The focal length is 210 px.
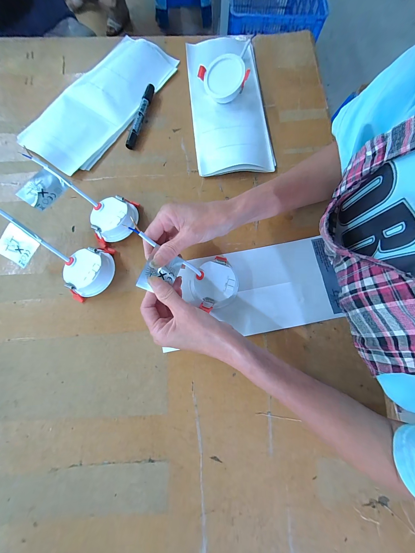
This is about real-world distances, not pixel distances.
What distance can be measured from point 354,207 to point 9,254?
0.439 metres

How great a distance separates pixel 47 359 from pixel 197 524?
0.934 feet

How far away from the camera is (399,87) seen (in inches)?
7.71

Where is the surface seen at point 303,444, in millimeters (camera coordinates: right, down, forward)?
(127, 221, 278)

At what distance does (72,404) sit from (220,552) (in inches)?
9.99

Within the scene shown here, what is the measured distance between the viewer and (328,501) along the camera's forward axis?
266 mm

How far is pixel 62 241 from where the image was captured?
0.335 metres

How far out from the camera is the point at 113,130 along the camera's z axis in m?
0.383

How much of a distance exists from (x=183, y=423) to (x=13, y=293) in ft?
1.021

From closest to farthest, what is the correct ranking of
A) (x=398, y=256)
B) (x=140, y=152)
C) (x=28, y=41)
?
(x=398, y=256)
(x=140, y=152)
(x=28, y=41)

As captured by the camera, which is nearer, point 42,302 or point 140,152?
point 42,302

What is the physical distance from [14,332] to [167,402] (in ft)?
0.791

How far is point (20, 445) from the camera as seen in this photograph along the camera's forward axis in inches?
10.63

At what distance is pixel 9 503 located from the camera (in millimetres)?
255

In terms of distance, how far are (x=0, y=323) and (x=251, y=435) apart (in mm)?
385

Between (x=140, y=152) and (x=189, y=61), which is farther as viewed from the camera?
(x=189, y=61)

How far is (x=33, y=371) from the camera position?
29.3 centimetres

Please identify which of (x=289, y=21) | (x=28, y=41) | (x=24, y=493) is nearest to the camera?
(x=24, y=493)

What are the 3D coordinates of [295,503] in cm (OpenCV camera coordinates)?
(11.1, 28.5, 26.6)

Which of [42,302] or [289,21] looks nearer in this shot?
[42,302]

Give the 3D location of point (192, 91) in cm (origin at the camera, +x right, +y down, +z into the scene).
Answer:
(-2.8, -35.5, 40.5)

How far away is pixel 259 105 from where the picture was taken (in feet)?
1.301

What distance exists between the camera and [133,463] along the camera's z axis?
270 mm
